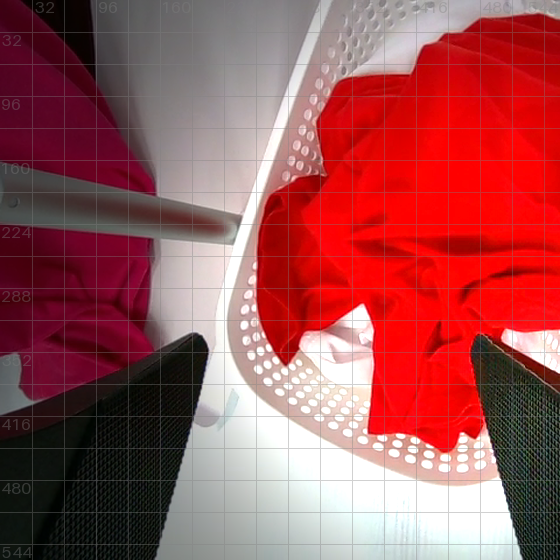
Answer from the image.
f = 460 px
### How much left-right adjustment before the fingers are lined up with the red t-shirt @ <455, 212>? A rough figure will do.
right by 61 millimeters

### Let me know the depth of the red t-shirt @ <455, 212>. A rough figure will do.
243 millimeters

